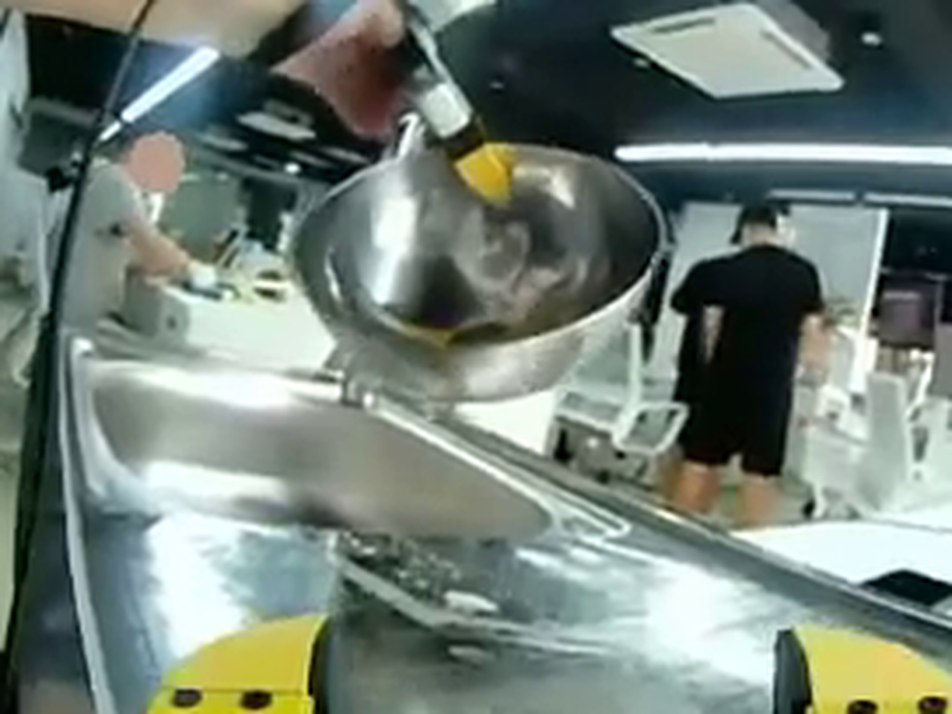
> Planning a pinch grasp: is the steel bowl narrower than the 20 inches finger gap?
yes
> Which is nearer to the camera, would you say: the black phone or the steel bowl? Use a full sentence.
Of the black phone and the steel bowl, the camera is closer to the steel bowl.
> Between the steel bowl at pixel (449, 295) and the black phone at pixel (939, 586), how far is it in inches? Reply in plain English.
Straight-line distance, the black phone at pixel (939, 586) to the steel bowl at pixel (449, 295): 21.0 inches.
